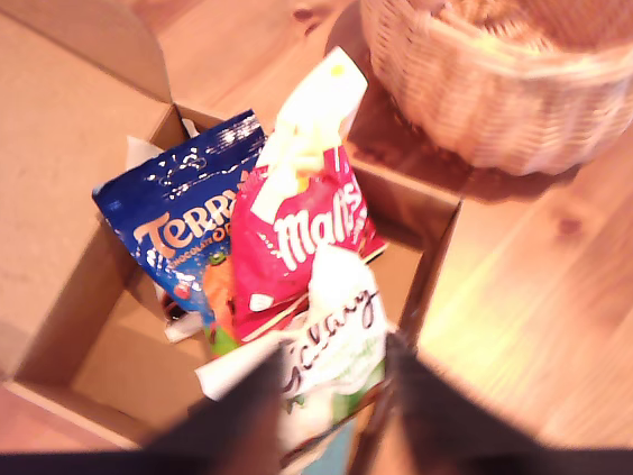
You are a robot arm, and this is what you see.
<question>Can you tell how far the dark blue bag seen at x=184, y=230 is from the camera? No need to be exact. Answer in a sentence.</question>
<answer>The dark blue bag seen at x=184, y=230 sits 30 centimetres from the camera.</answer>
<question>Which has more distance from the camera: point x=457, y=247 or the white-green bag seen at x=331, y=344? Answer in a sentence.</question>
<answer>In this photo, of the white-green bag seen at x=331, y=344 and point x=457, y=247, the more distant one is point x=457, y=247.</answer>
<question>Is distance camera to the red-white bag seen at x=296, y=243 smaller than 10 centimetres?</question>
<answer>no</answer>
